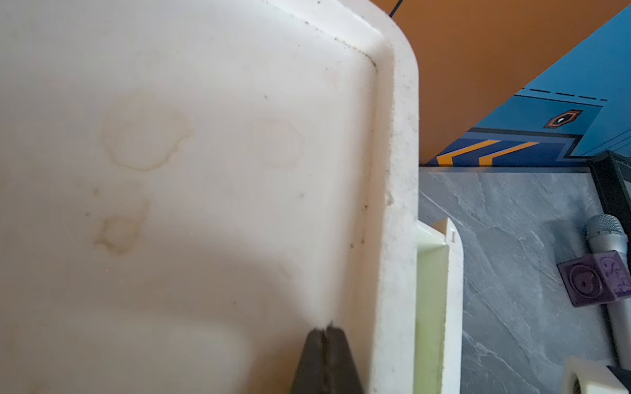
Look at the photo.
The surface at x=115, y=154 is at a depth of ninety-seven millimetres.
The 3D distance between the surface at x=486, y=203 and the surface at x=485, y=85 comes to two hundred six millimetres.
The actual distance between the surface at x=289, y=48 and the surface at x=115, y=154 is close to seventy-one millimetres.
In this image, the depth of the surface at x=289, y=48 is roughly one hundred thirty-three millimetres.
